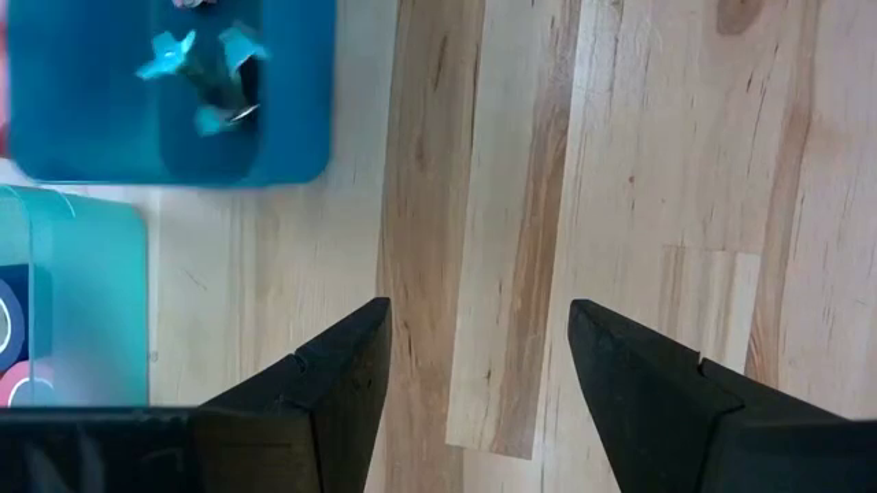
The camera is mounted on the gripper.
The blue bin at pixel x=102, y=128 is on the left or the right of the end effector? Left.
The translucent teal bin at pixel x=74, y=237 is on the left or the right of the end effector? Left.
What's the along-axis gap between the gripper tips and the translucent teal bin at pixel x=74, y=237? ~4.1 in.
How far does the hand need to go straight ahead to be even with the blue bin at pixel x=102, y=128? ~6.3 in.
